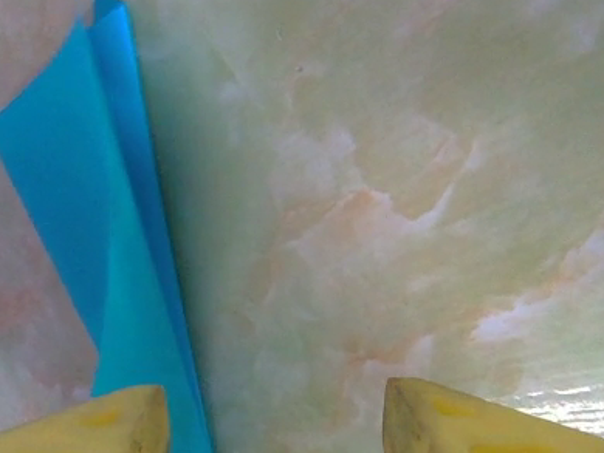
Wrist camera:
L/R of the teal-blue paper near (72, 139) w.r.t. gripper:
left
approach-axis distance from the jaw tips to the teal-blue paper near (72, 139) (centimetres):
9.9
